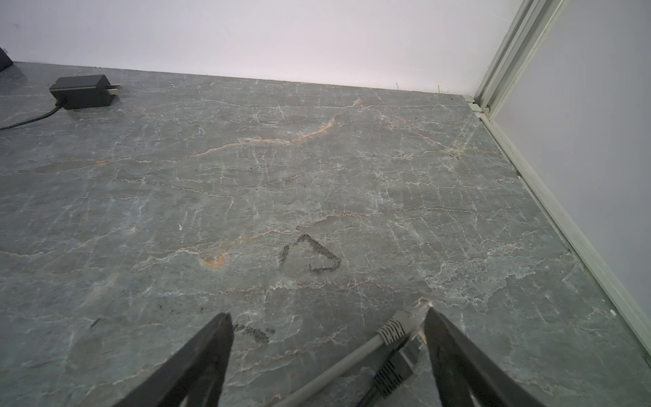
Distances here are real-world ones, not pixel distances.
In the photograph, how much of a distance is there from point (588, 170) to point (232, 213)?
394 mm

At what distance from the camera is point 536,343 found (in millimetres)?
158

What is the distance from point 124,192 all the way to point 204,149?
0.274ft

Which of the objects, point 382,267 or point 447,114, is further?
point 447,114

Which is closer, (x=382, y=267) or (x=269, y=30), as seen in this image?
(x=382, y=267)

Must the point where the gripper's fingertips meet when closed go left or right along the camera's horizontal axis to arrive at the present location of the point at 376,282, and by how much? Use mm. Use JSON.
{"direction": "right", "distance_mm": 38}

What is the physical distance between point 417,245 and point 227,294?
0.520 feet

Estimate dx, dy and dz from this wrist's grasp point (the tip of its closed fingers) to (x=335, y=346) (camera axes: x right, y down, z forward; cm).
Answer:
(0.5, 4.2, 5.6)

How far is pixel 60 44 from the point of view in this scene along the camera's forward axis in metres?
0.378

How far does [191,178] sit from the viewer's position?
0.235m

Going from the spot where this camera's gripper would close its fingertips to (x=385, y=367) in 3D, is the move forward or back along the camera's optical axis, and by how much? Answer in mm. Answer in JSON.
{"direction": "forward", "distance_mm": 44}

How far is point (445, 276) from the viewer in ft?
0.604

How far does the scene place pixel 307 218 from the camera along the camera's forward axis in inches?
8.35

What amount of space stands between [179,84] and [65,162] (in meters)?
0.181

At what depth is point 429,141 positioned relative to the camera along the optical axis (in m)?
0.297

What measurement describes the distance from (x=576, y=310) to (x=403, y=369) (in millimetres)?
150

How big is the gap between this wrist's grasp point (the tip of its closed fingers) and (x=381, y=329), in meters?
0.080

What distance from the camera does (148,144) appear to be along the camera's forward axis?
0.264m

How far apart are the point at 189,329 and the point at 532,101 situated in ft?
1.592

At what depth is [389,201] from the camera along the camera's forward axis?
0.231 metres

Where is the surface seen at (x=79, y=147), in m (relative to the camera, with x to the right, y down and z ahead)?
(-0.278, -0.050, 0.254)

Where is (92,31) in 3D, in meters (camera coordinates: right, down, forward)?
(-0.379, -0.246, 0.366)

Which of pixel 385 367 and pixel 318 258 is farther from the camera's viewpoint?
pixel 318 258

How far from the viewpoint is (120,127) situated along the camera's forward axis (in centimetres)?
28.0

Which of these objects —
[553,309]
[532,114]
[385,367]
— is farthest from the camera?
[532,114]

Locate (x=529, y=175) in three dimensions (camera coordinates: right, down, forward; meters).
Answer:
(0.247, -0.023, 0.281)

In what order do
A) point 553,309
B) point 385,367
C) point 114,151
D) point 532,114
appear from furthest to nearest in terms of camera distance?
point 532,114, point 114,151, point 553,309, point 385,367
